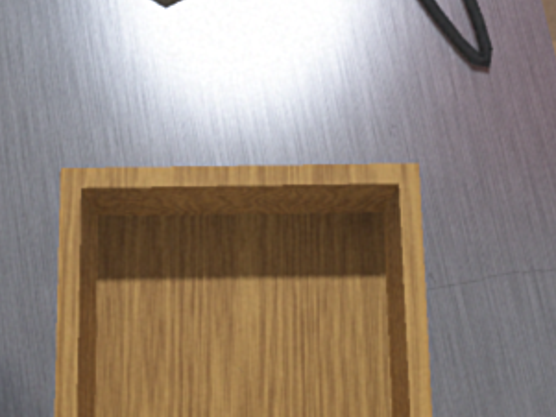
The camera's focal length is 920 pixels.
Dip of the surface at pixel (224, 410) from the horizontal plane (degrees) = 0
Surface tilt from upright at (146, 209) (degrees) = 2
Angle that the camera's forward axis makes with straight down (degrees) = 16
